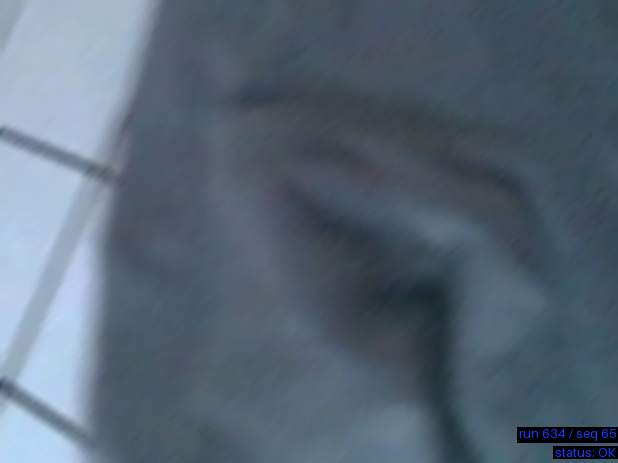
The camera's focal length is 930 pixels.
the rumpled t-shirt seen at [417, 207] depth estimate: 12.5 in
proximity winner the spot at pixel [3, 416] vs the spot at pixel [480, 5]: the spot at pixel [480, 5]
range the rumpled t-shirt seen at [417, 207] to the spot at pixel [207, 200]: 3.4 in
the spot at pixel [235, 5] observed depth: 14.9 in
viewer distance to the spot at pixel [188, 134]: 14.7 in
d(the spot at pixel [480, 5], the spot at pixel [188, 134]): 4.9 in
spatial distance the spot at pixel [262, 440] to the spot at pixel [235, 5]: 6.9 in
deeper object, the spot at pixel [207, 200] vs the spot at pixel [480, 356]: the spot at pixel [207, 200]
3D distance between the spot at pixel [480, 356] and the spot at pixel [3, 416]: 8.0 in
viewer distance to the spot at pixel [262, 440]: 12.7 in
